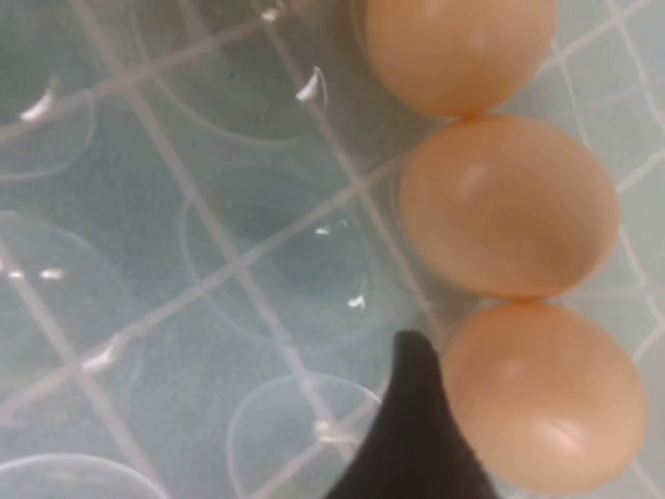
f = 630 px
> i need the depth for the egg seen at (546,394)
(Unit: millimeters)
140 mm
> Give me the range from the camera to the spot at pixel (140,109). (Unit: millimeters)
144 mm
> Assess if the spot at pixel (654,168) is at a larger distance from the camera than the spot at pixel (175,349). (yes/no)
yes
